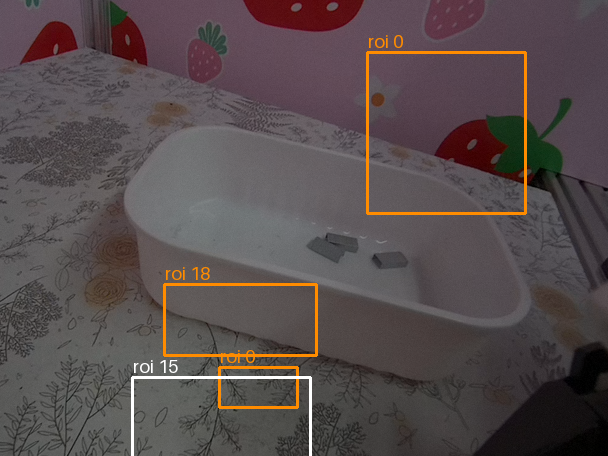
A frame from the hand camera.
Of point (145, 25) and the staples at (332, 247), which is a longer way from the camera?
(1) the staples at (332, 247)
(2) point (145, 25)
2
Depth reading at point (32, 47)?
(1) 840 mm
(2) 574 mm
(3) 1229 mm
2
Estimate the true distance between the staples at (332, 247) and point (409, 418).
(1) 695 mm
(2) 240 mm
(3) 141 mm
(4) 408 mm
3
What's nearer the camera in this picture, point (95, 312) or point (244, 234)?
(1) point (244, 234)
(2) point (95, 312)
2
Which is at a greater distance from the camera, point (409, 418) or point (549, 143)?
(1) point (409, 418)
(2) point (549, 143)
2
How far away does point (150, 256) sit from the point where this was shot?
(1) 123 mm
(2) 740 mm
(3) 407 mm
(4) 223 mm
4
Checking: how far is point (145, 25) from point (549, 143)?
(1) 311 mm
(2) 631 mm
2
